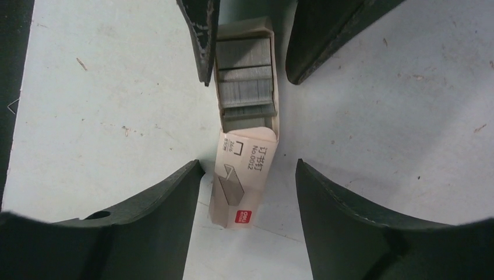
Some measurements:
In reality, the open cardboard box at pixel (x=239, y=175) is 3.0 centimetres wide.
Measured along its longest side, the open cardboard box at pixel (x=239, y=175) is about 10.7 centimetres.
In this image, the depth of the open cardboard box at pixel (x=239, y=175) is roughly 13.0 centimetres.
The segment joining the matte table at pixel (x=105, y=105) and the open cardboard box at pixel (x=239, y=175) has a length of 8.2 centimetres.
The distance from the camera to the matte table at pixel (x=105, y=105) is 13.6 centimetres.
